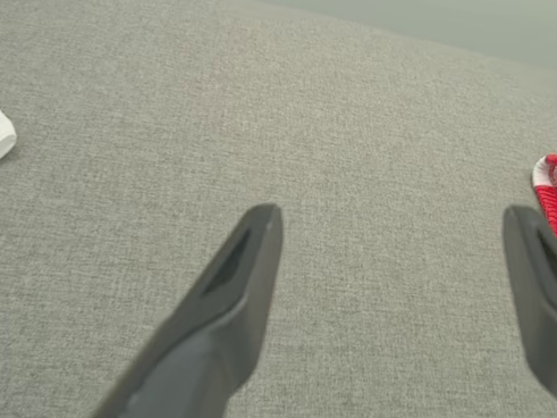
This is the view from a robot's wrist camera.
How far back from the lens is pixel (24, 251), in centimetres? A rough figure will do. 24
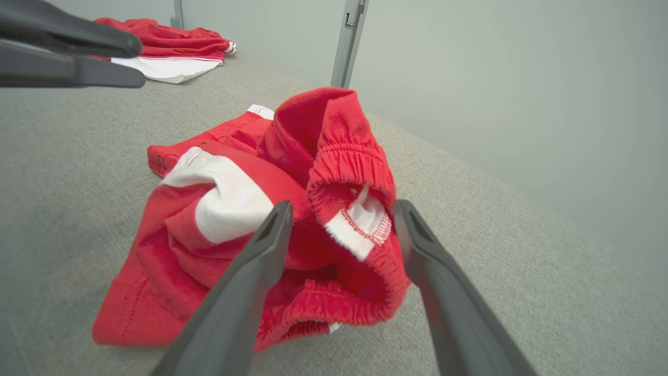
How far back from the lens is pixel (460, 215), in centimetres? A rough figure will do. 26
